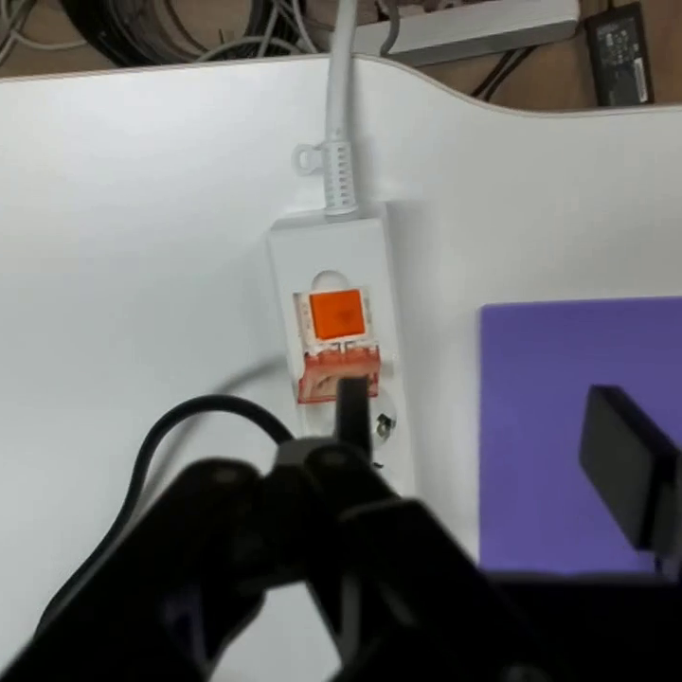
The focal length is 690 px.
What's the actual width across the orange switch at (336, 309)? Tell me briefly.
Just about 21 millimeters.

